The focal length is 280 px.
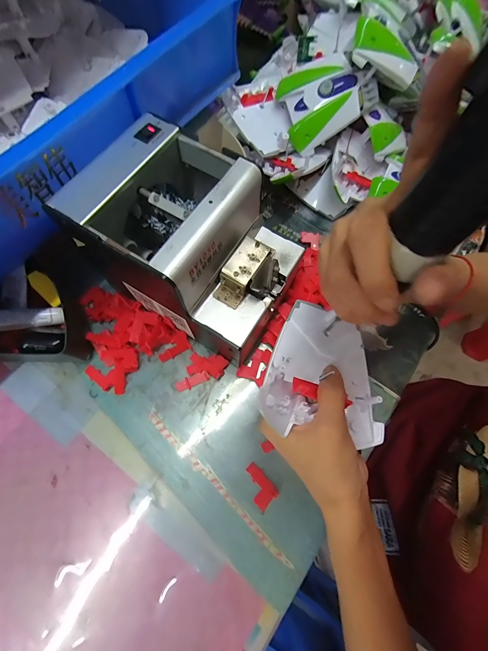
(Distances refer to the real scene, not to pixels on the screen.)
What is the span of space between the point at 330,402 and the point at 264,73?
437mm

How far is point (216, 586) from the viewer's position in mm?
252

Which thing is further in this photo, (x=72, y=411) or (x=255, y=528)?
(x=72, y=411)

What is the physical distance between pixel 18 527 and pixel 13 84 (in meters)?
0.40

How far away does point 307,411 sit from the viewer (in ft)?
0.71

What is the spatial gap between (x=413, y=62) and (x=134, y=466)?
0.54 m

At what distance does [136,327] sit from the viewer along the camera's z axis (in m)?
0.29

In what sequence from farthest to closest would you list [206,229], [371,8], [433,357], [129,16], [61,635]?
[433,357]
[129,16]
[371,8]
[61,635]
[206,229]

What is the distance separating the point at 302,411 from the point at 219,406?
0.11 meters

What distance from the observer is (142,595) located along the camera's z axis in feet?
0.81

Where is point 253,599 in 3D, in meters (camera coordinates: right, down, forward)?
(0.009, 0.242, 0.248)

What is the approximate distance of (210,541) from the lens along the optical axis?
0.26m

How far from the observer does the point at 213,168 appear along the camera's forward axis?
25.1cm

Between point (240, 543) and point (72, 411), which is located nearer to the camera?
point (240, 543)

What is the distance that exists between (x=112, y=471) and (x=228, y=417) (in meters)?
0.13

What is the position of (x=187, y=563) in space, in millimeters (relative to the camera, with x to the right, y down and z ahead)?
(-52, 217, 256)

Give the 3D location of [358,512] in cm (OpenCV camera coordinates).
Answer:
(7.7, 12.6, 18.9)

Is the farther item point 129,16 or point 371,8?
point 129,16

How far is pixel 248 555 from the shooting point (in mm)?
257

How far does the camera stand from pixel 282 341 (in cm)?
22.3

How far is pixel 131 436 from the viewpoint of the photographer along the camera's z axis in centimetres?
28.9

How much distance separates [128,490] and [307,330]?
0.23 metres

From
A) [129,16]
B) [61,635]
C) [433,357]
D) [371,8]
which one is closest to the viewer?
[61,635]
